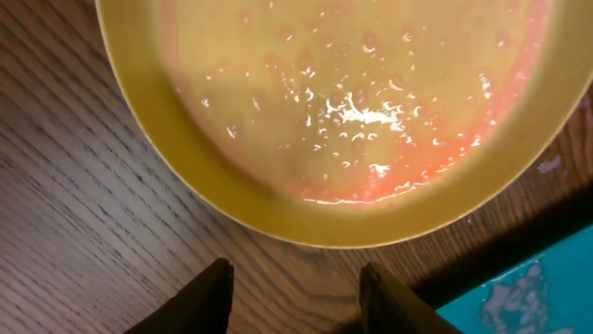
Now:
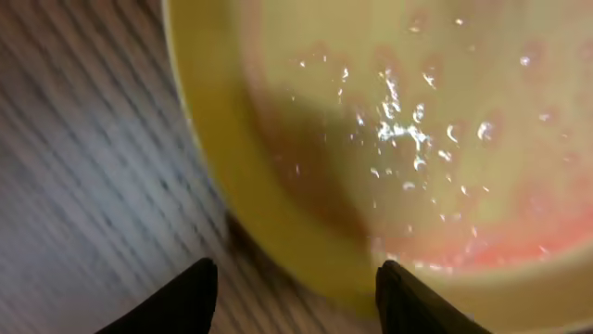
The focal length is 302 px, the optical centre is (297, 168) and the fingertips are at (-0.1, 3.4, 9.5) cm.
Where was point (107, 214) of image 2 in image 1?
[102, 207]
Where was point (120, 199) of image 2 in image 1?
[110, 194]
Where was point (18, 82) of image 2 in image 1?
[23, 122]
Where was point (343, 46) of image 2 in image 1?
[240, 58]
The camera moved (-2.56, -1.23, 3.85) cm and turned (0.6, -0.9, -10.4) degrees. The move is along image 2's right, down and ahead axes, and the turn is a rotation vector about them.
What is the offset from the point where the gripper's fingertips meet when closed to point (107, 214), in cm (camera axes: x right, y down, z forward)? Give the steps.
In image 1: (102, 207)
Lens distortion: small
Without the rotation = (102, 207) rotated by (-0.6, 0.9, 10.4) degrees = (104, 175)
Shift in y = 175 - 214 = -39 px
Pixels from centre = 175 - 168 = 7 px
Depth = (focal length * move down - pixels from centre * move ahead) / shift = (302 * (-1.23) - 7 * 3.85) / (-39) = (-371.46 - 26.95) / (-39) = -398.41 / (-39) = 10.2 cm
Right of the camera = (x - centre x) * depth / focal length = (107 - 297) * 10.2 / 302 = -6.4 cm
Down from the camera = (y - centre y) * depth / focal length = (214 - 168) * 10.2 / 302 = 1.6 cm
From the fingertips = (right, down, depth) - fingertips = (-6.4, 1.6, 10.2) - (-0.1, 3.4, 9.5) = (-6.3, -1.8, 0.7) cm
Between the fingers? no
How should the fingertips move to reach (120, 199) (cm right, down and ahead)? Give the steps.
In image 1: (110, 194)
Lens distortion: small
Without the rotation = (110, 194) rotated by (-0.6, 0.9, 10.4) degrees = (115, 163)
Shift in y = 163 - 199 = -36 px
Pixels from centre = 163 - 168 = -5 px
Depth = (focal length * move down - pixels from centre * move ahead) / shift = (302 * (-1.23) - (-5) * 3.85) / (-36) = (-371.46 - (-19.25)) / (-36) = -352.21 / (-36) = 9.8 cm
Right of the camera = (x - centre x) * depth / focal length = (120 - 297) * 9.8 / 302 = -5.7 cm
Down from the camera = (y - centre y) * depth / focal length = (199 - 168) * 9.8 / 302 = 1.0 cm
From the fingertips = (right, down, depth) - fingertips = (-5.7, 1.0, 9.8) - (-0.1, 3.4, 9.5) = (-5.6, -2.4, 0.3) cm
Between the fingers? no
